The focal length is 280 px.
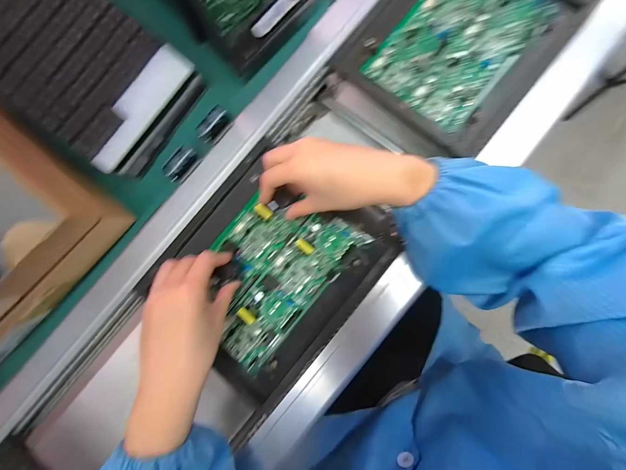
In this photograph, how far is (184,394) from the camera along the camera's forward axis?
0.248 m

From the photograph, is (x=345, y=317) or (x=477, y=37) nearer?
(x=345, y=317)

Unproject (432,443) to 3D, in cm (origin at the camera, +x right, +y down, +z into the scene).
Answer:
(13.0, 22.9, 30.5)

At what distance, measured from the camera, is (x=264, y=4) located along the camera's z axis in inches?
13.11

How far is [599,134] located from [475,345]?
1.154m

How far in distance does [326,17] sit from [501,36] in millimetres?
237

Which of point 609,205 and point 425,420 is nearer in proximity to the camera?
point 425,420

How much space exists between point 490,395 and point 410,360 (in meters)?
0.314

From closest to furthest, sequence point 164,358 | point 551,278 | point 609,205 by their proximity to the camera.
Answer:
point 164,358 < point 551,278 < point 609,205

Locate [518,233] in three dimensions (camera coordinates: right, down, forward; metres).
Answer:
(0.198, -0.002, 0.270)

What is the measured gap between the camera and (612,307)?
22.6 cm

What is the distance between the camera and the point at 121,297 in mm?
361

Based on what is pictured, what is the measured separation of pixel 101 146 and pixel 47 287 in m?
0.168

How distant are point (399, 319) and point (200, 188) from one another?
0.306 meters

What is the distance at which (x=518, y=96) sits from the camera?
14.31 inches

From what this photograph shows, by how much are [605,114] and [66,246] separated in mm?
1644

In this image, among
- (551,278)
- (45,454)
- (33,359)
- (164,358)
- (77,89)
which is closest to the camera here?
(164,358)

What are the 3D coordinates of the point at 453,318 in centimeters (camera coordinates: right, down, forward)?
(25.7, 15.3, 51.3)

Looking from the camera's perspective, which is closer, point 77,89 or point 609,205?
point 77,89

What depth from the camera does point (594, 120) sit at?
1.075 meters

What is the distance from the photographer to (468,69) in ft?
1.219

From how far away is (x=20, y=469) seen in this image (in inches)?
13.99

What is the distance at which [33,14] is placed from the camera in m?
0.296
